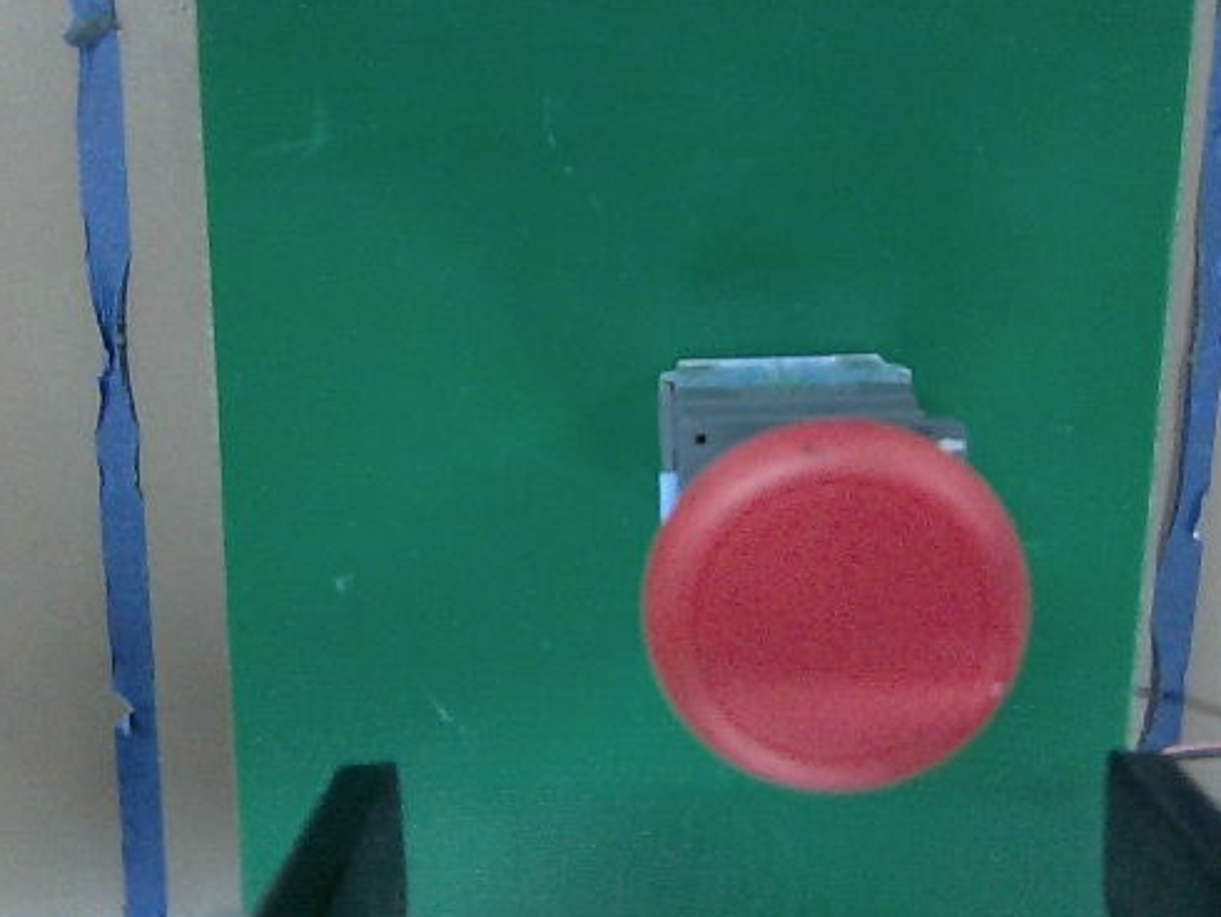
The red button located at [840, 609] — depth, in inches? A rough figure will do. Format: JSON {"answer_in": 5}
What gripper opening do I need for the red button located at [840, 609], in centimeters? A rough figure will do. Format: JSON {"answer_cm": 5}
